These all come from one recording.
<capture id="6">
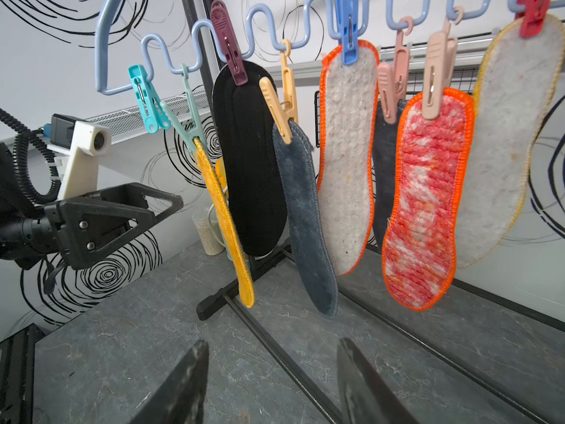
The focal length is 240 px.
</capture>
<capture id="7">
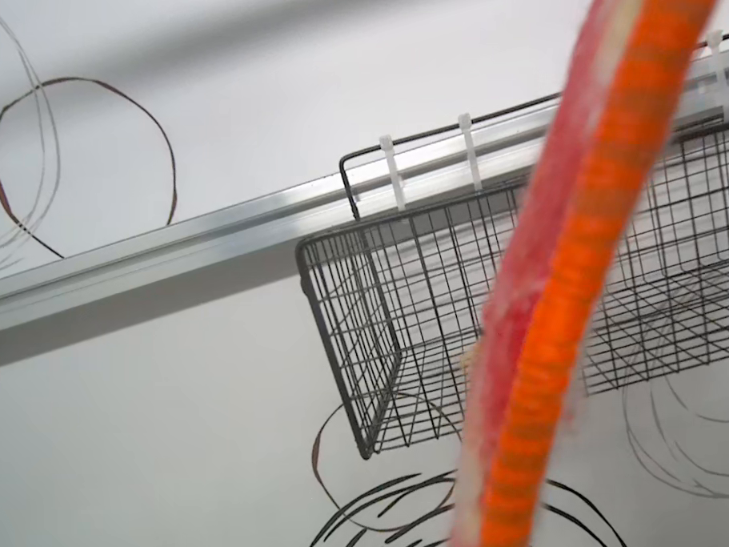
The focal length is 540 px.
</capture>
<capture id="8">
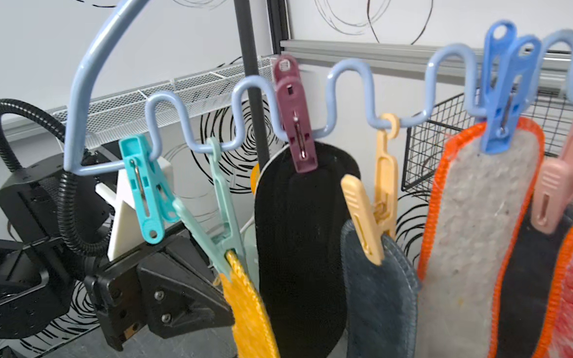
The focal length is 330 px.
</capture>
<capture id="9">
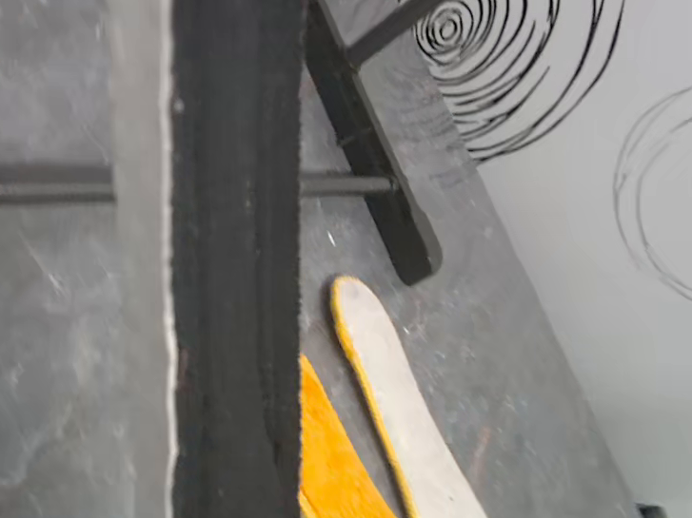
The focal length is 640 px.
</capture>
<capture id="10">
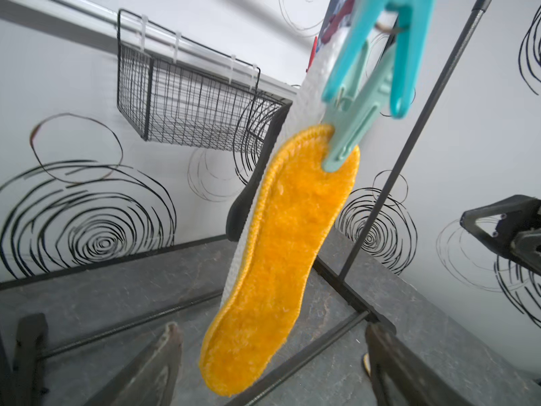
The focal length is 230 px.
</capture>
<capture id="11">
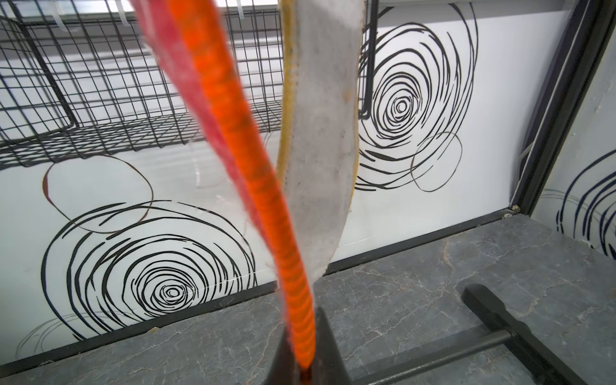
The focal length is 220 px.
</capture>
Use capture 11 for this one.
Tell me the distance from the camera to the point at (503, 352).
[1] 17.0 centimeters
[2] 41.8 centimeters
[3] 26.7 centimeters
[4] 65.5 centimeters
3
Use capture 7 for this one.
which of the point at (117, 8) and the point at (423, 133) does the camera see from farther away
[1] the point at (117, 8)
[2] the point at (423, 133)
1
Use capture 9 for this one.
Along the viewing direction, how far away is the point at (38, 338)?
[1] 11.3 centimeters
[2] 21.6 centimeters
2
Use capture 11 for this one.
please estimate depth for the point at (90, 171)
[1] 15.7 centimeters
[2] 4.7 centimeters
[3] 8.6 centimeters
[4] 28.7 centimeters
4
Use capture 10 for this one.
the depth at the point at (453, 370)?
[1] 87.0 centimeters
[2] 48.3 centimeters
2
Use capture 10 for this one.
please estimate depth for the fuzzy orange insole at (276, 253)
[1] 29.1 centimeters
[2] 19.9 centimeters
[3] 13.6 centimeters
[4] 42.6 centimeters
3
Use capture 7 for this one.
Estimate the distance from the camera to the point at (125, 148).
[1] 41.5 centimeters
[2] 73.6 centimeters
1
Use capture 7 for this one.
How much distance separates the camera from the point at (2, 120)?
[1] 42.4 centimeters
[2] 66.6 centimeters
1
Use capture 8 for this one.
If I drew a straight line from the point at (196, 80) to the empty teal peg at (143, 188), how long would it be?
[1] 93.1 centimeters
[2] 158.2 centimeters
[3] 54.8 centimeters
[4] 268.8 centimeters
3
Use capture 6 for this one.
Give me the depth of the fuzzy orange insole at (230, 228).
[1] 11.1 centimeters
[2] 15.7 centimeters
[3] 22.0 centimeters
3
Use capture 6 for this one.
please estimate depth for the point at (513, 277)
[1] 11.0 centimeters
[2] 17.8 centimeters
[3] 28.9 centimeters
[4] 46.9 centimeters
4
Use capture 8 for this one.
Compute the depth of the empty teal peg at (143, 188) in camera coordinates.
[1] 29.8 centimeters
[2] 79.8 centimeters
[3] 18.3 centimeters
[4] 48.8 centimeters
3
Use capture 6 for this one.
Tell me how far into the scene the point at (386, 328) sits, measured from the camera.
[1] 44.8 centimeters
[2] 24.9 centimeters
1
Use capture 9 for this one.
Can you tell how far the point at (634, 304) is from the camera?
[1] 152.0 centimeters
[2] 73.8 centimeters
2
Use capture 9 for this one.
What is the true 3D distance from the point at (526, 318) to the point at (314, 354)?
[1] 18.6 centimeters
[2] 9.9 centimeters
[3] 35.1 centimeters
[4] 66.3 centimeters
3
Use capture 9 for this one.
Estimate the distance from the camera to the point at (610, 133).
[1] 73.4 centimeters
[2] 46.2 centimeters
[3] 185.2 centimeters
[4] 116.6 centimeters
1
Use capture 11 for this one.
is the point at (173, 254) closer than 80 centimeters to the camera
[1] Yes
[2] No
1
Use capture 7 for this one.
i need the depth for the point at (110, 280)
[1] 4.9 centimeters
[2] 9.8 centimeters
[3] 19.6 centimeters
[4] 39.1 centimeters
4
